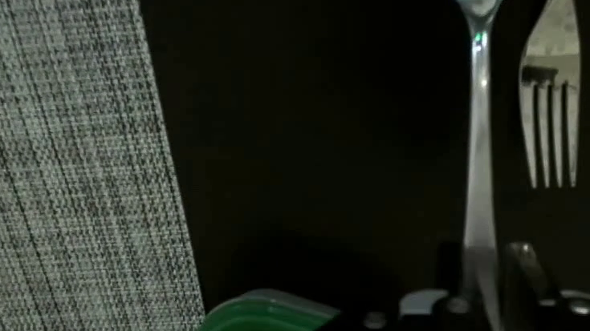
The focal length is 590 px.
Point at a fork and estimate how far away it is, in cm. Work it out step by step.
Location: (549, 75)
Opposite edges: (523, 58), (579, 58)
Apparent size = 579 - 523 = 56 px
True size ≈ 2.1 cm
Depth = focal length × true size / apparent size = 590 × 2.1 / 56 = 22.1 cm
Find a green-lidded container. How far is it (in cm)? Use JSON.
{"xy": [253, 328], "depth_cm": 23.1}
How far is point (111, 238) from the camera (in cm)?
25.1
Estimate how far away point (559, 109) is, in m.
0.226
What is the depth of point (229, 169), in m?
0.238
